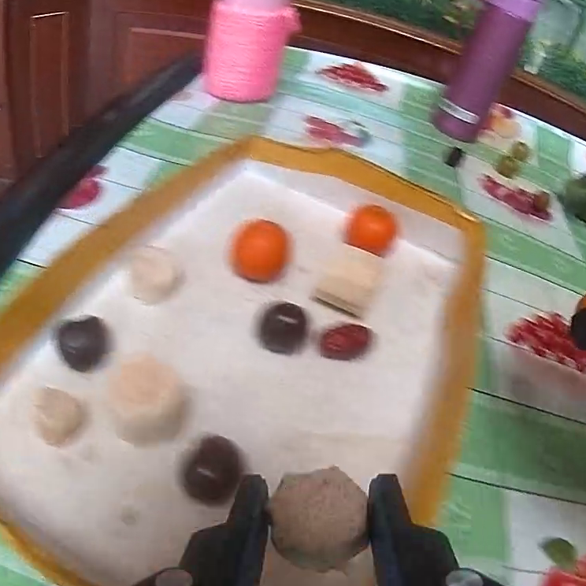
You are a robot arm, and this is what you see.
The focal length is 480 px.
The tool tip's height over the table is 7.2cm.
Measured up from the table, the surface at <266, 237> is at 2.8cm.
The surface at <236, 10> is 9.7cm above the table.
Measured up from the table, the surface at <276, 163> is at 1.8cm.
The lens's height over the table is 19.2cm.
